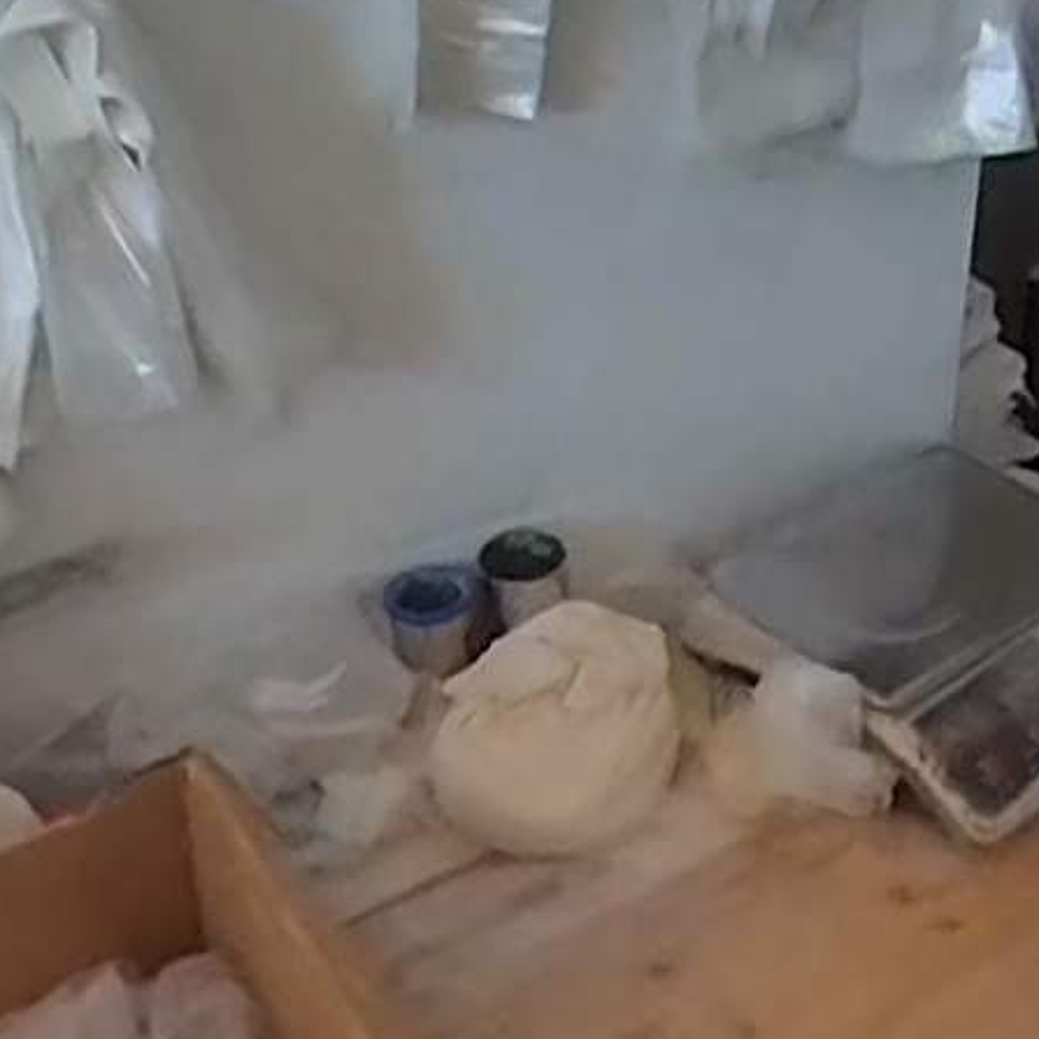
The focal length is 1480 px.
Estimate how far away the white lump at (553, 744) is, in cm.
118.6
